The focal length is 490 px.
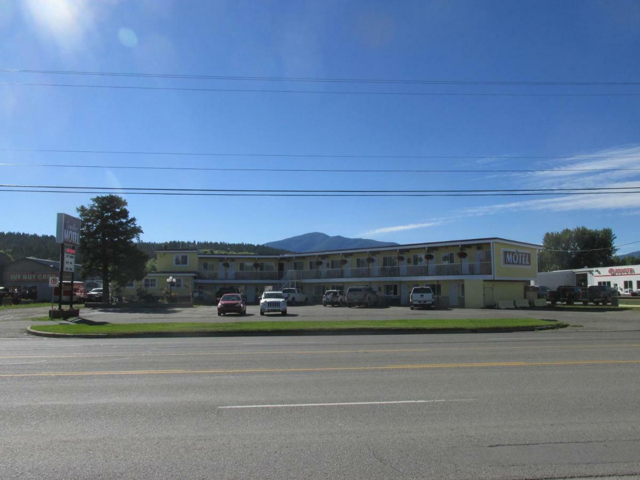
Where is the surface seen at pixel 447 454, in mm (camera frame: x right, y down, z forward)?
(1378, 2315, 5309)

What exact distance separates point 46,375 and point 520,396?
29.9 feet

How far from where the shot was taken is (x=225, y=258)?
6153 centimetres

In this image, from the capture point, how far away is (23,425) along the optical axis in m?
6.40

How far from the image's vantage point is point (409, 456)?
17.2 feet

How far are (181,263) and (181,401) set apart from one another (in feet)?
181

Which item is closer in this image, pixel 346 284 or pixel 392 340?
pixel 392 340

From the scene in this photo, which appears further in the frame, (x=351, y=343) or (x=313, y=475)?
(x=351, y=343)

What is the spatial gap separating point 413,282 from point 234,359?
39.3 metres

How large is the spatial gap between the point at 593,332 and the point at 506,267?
855 inches

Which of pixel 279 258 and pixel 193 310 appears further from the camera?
pixel 279 258

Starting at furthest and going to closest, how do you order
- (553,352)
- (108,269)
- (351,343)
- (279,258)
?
(279,258), (108,269), (351,343), (553,352)

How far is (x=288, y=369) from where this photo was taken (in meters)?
10.6

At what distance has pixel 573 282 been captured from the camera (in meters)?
72.6

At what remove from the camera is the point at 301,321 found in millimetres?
25141

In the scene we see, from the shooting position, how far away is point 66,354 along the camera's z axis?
1384 centimetres

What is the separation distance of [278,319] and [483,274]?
22412 millimetres

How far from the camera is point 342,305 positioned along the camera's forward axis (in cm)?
4631

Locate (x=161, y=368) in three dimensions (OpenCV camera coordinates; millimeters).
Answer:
(-3516, 2864, 10945)

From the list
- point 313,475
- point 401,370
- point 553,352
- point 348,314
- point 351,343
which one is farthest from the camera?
point 348,314

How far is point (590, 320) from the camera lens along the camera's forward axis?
2877cm

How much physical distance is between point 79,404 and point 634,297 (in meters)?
72.7

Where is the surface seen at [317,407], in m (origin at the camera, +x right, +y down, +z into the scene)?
(-0.04, 2.46, 7.23)
